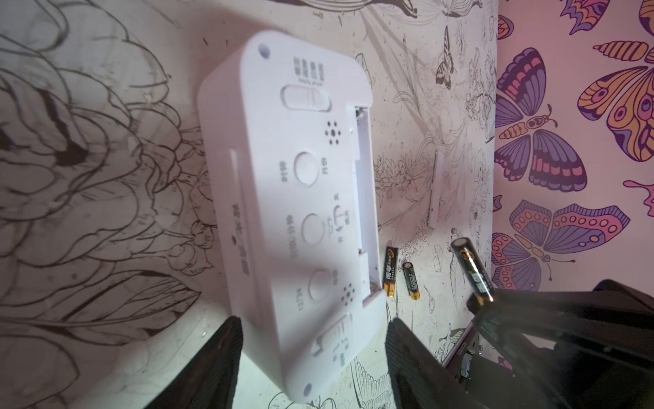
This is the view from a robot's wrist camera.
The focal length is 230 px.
**For this image, determine the depth of the spot at pixel (463,343). Give it in inches.**
16.2 inches.

**The spot at pixel (43,332) from the spot at pixel (504,146), distance (inches)?**
31.2 inches.

**Estimate the distance that separates the spot at pixel (541,73) and the spot at pixel (444,204). Give it in inches.**
19.2 inches.

**Tell which is farther away: the spot at pixel (444,204) or the spot at pixel (155,145).**
The spot at pixel (444,204).

**Need depth of the spot at pixel (535,267) from the camera. Give it in inches.**
21.8 inches.

**Which one is farther, camera-wise: the spot at pixel (43,332) or the spot at pixel (504,146)?**
The spot at pixel (504,146).

**Can you tell how far the spot at pixel (541,73) is from the camera (inches)?**
21.1 inches.

